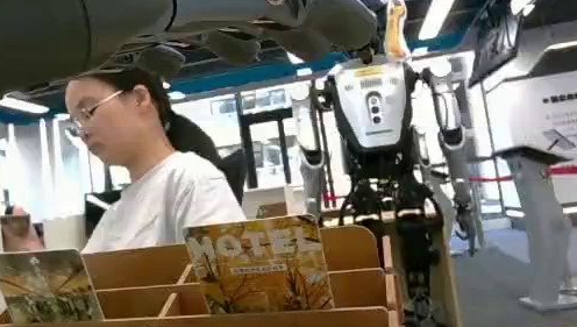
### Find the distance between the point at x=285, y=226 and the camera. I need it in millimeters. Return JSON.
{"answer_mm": 182}

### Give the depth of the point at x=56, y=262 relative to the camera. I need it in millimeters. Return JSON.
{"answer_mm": 207}

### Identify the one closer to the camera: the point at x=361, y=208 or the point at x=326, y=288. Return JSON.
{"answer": "point at x=326, y=288"}

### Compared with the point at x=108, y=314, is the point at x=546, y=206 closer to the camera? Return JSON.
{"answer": false}

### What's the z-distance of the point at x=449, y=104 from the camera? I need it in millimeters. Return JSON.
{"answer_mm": 1580}

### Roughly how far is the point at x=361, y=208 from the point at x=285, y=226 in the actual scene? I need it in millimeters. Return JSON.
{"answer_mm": 1547}

